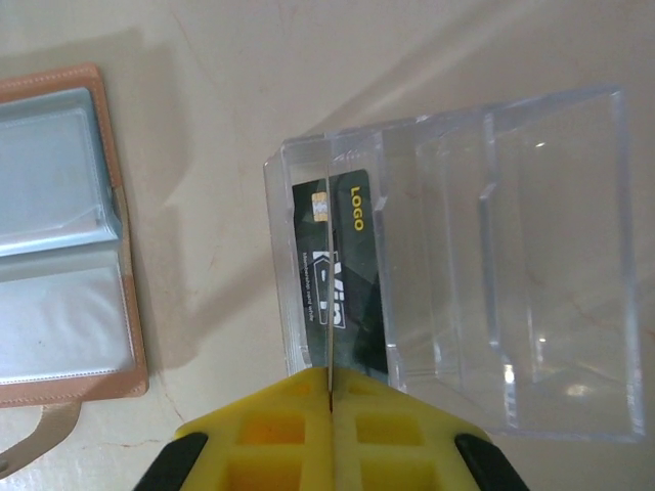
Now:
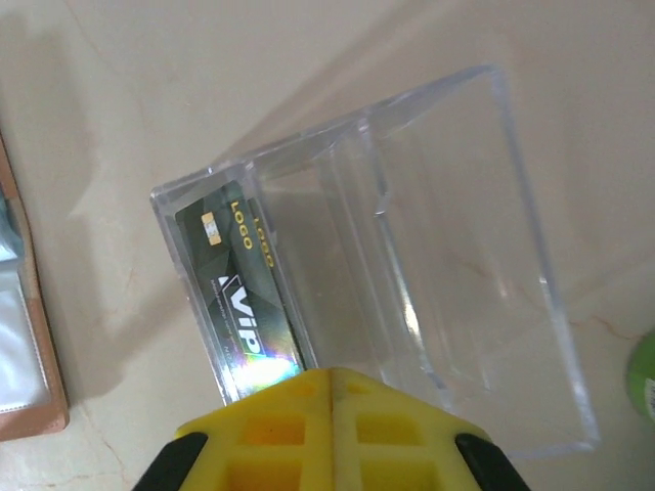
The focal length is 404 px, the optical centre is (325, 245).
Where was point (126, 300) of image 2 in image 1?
[206, 283]
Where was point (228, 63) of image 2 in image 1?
[314, 78]
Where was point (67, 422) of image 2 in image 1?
[146, 389]
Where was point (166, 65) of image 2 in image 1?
[259, 78]
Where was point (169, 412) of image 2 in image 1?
[236, 388]
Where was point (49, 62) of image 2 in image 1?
[158, 72]
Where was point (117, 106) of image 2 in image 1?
[213, 111]
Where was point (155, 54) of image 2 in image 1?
[249, 68]
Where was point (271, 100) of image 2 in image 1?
[350, 112]
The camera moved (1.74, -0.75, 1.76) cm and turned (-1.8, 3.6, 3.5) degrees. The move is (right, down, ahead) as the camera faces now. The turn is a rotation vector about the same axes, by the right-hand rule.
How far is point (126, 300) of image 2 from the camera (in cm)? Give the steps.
Same point in image 1: (206, 283)
Lens distortion: small
Corrected for the turn = (206, 283) rotated by (1.8, -3.6, -3.5) degrees = (180, 279)
Shift in x = 180 - 126 = 54 px
Pixels from centre = 180 - 325 = -145 px
Depth = (focal length · move right - pixels from centre · move ahead) / shift = (404 · 1.74 - (-145) · 1.76) / 54 = (702.96 - (-255.2)) / 54 = 958.16 / 54 = 17.7 cm
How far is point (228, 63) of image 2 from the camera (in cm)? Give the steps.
Same point in image 1: (314, 78)
Lens distortion: small
Corrected for the turn = (314, 78) rotated by (1.8, -3.6, -3.5) degrees = (277, 64)
Shift in x = 277 - 228 = 49 px
Pixels from centre = 277 - 325 = -48 px
Depth = (focal length · move right - pixels from centre · move ahead) / shift = (404 · 1.74 - (-48) · 1.76) / 49 = (702.96 - (-84.48)) / 49 = 787.44 / 49 = 16.1 cm
